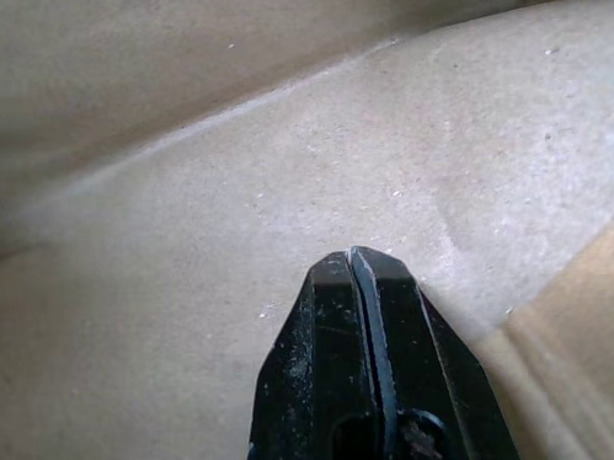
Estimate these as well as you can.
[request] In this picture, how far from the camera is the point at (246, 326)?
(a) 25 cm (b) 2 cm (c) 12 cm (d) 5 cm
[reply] c
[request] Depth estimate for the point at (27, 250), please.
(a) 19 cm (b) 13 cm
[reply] b
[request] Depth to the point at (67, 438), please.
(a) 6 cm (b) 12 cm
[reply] b
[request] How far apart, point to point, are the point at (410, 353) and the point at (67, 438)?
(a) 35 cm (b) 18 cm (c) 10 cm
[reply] c
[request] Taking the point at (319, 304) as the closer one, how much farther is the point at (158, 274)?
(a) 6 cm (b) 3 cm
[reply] a
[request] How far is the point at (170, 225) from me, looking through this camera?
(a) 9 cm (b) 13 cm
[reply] b
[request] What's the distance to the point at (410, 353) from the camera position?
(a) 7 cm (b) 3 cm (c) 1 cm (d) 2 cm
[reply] a
